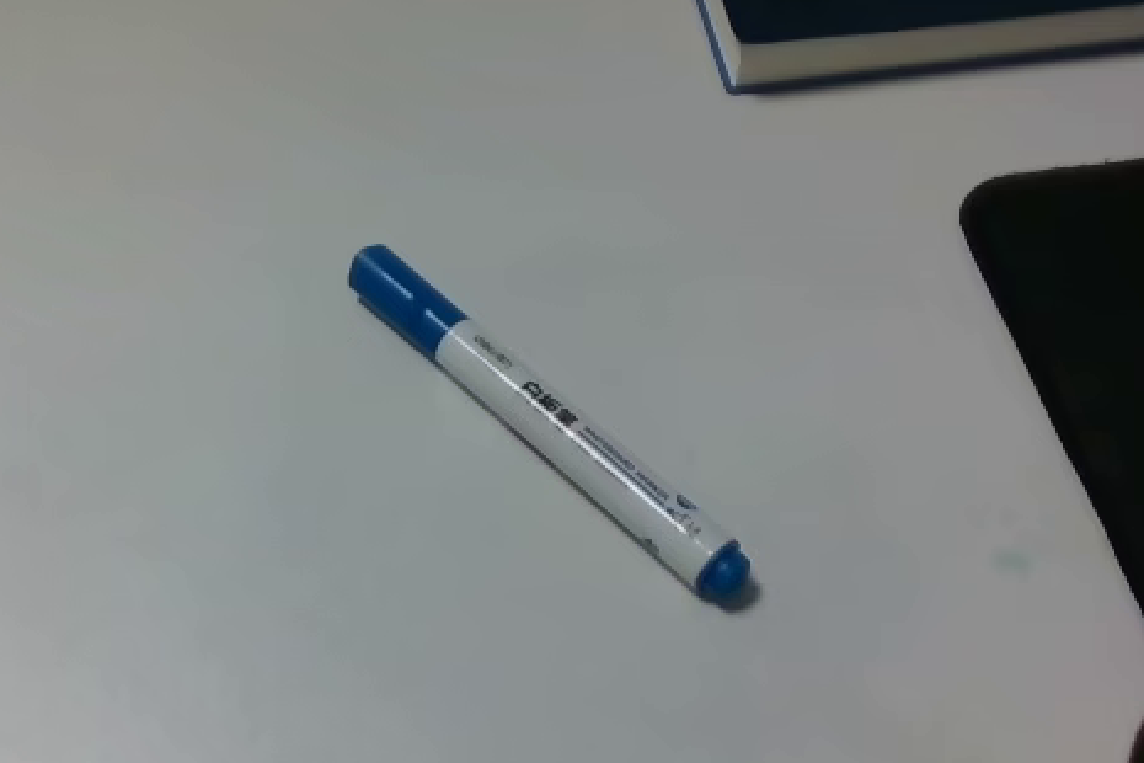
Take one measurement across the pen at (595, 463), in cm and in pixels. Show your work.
Real size ~ 14.1 cm
Opposite edges: (356, 253), (748, 597)
Apparent size = sqrt((748 - 356)**2 + (597 - 253)**2) = 522 px
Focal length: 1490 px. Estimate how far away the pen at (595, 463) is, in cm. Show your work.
Distance = focal length * real size / apparent size = 1490 * 14.1 / 522 = 40.2 cm
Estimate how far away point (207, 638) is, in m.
0.364
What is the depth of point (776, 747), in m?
0.353
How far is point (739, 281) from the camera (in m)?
0.427
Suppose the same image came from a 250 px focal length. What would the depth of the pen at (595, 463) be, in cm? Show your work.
Distance = focal length * real size / apparent size = 250 * 14.1 / 522 = 6.8 cm
